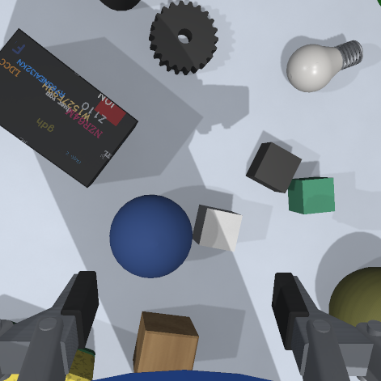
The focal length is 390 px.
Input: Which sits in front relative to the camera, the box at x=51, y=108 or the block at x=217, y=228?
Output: The box sits closer.
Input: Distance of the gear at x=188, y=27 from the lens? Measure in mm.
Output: Roughly 248mm.
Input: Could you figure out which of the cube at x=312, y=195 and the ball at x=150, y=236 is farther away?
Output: Looks like the cube.
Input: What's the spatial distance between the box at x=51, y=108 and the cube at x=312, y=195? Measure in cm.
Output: It comes to 17.2cm.
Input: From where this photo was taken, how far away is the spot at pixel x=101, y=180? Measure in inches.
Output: The depth is 10.1in.
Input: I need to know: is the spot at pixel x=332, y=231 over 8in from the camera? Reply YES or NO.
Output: YES.
